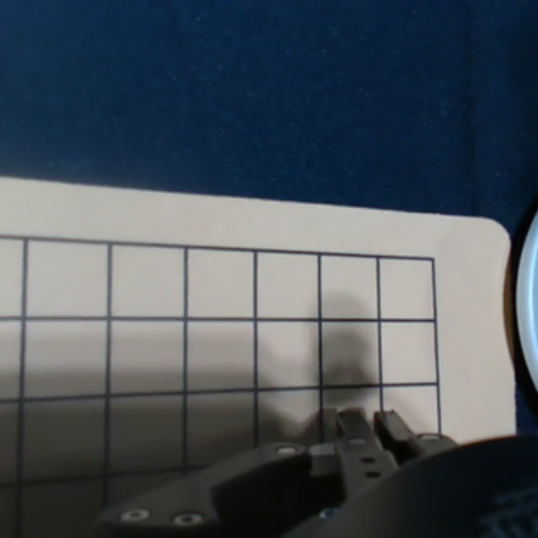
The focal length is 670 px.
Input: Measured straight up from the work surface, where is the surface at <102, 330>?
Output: 0.0 inches
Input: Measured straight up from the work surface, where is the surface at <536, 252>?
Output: 0.6 inches
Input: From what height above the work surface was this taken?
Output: 8.0 inches
